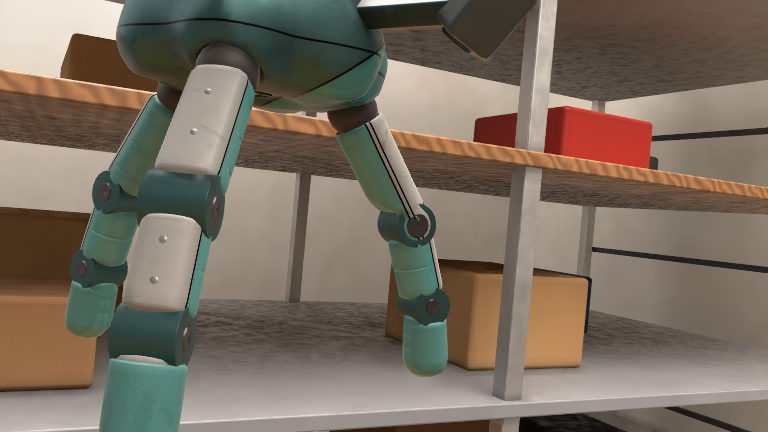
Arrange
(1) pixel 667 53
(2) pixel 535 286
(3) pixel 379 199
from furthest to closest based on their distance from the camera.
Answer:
(1) pixel 667 53 > (2) pixel 535 286 > (3) pixel 379 199

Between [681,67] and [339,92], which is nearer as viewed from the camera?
[339,92]

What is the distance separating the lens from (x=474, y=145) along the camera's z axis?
1.47 m

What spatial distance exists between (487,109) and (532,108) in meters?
3.13

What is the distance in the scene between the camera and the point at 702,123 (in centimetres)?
370.7

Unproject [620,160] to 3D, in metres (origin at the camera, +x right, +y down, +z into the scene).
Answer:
(0.691, -0.162, 2.036)

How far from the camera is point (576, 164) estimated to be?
62.93 inches

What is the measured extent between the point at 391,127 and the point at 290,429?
3154mm

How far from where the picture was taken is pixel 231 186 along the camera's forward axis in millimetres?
3861

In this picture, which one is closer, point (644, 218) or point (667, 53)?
point (667, 53)

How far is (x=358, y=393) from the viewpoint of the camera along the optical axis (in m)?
1.51

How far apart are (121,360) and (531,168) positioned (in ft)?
4.76

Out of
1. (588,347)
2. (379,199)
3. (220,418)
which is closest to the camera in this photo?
(379,199)

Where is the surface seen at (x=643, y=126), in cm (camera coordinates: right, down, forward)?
(77.2, -26.6, 207.3)

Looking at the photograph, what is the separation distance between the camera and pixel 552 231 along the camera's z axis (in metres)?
4.68

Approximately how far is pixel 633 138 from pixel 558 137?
26.9cm

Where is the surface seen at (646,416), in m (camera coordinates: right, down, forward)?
(1.462, 1.116, 3.879)

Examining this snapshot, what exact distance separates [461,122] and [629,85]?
1.53 m

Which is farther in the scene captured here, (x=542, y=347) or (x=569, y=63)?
(x=569, y=63)

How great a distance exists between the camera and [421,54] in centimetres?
289.3

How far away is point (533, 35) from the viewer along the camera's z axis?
1.56m

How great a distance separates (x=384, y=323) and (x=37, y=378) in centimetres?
136.7

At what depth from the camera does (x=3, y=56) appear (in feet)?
10.91
